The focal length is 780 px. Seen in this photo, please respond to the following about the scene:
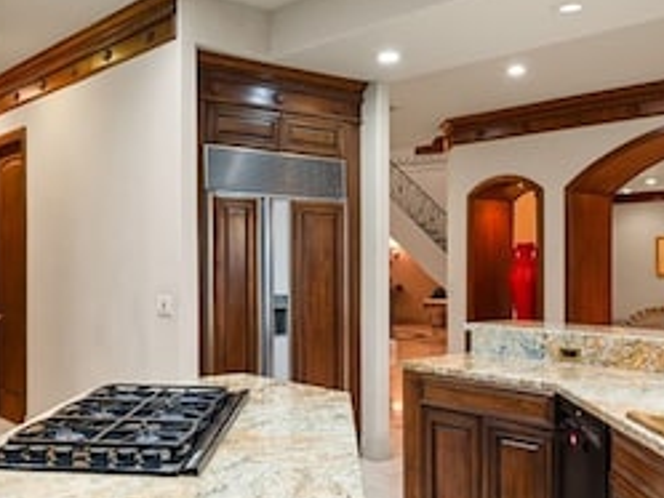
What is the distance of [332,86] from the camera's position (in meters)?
5.49

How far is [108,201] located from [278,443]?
10.2 ft

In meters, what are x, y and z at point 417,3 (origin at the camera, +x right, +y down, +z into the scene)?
(0.42, -1.27, 4.10)

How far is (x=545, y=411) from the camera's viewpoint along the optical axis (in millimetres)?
3559

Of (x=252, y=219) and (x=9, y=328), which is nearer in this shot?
(x=252, y=219)

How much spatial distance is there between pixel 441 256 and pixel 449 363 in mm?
9067

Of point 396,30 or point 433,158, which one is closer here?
point 396,30

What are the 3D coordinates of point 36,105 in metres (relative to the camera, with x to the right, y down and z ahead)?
(-2.29, -1.12, 5.73)

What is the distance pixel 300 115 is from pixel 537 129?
391 cm

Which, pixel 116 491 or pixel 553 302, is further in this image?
pixel 553 302

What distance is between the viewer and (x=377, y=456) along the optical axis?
18.9ft

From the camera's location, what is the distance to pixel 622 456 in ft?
9.46

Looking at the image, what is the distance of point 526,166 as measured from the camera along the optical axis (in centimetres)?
858

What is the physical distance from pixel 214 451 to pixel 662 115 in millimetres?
6511

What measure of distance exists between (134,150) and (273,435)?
9.28 feet

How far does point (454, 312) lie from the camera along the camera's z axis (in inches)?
370

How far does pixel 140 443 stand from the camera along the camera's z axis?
203 cm

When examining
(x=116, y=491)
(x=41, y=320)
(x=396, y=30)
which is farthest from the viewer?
(x=41, y=320)

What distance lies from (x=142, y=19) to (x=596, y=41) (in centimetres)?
326

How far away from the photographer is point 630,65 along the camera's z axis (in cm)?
667

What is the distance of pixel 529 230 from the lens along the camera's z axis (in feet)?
50.1

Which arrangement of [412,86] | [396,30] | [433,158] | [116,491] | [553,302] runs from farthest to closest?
1. [433,158]
2. [553,302]
3. [412,86]
4. [396,30]
5. [116,491]

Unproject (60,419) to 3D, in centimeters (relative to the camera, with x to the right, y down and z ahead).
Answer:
(-84, 53, 231)
